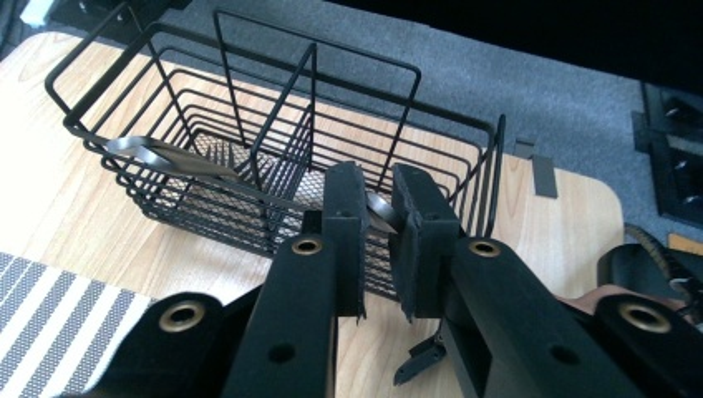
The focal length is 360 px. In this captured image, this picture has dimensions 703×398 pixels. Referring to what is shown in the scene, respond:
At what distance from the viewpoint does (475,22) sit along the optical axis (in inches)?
42.06

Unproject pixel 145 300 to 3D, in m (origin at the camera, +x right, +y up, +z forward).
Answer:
(-0.145, -0.072, 0.252)

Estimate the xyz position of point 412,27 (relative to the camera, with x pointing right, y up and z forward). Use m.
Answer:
(0.239, 0.680, 1.418)

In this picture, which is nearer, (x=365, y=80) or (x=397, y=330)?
(x=397, y=330)

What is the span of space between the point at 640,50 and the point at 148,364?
1347mm

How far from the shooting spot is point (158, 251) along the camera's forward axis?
0.882ft

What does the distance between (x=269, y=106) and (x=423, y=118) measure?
96.0 cm

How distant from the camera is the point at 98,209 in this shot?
0.914ft

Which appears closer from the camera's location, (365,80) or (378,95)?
(378,95)

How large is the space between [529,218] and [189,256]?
11.19 inches

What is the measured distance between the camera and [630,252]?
28.4 cm

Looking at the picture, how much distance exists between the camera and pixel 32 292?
24.7cm

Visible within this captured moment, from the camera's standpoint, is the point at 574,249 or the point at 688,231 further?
the point at 688,231

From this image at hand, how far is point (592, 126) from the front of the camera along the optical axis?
4.185 ft

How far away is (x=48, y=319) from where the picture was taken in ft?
0.79

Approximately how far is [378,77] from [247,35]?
506mm

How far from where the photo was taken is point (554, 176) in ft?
1.11
